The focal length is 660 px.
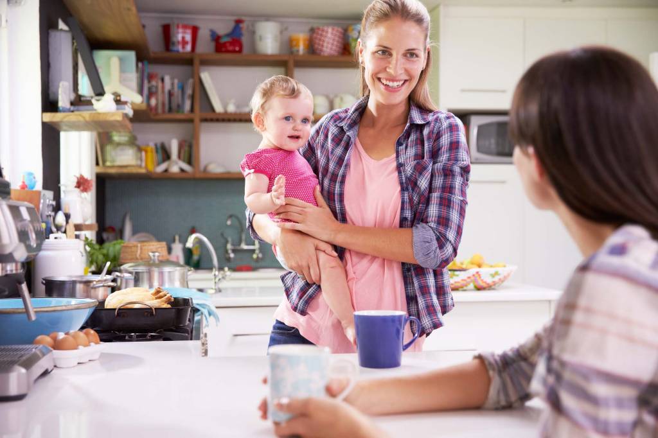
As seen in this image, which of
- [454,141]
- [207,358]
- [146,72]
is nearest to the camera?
[207,358]

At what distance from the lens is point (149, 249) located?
3377 millimetres

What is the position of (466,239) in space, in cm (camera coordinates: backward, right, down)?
(-442, 92, 13)

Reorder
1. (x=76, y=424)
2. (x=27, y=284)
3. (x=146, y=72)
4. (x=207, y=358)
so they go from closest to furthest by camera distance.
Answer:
(x=76, y=424)
(x=207, y=358)
(x=27, y=284)
(x=146, y=72)

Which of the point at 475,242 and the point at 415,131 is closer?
the point at 415,131

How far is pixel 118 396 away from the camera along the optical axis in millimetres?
1034

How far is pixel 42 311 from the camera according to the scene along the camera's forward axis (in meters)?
1.38

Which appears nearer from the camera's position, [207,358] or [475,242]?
[207,358]

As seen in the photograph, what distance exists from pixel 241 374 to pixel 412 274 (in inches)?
22.4

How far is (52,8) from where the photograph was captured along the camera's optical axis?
3.10 metres

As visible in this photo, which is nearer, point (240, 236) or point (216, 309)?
point (216, 309)

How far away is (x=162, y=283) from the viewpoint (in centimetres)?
274

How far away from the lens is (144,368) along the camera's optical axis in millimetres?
1243

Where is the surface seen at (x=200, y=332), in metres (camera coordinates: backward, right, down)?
(-2.12, -0.41, 0.36)

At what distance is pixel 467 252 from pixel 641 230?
12.6 feet

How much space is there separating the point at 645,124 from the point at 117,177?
4215 millimetres

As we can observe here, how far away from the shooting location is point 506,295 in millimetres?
3223

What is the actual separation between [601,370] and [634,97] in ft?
0.88

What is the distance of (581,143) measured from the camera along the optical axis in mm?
642

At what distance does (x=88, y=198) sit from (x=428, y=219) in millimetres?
2685

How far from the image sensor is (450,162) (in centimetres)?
153

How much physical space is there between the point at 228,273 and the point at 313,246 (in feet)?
8.29

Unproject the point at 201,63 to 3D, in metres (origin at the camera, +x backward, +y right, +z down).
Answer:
(-4.57, -0.88, -1.07)
